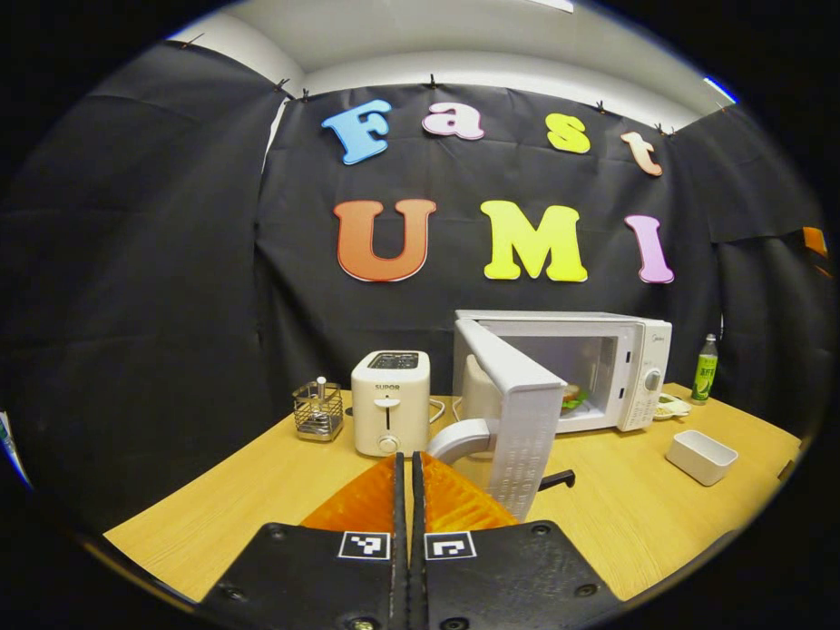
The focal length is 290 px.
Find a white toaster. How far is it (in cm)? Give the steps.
Pixel: (391, 373)
Opposite edges: (353, 403), (428, 403)
Span in pixels = 428 - 353 = 75 px
Actual span ≈ 10.9 cm
Distance from the camera = focal length × actual span / span in pixels = 290 × 10.9 / 75 = 42.1 cm
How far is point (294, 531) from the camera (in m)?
0.06
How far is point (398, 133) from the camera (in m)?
0.79
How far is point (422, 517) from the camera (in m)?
0.08
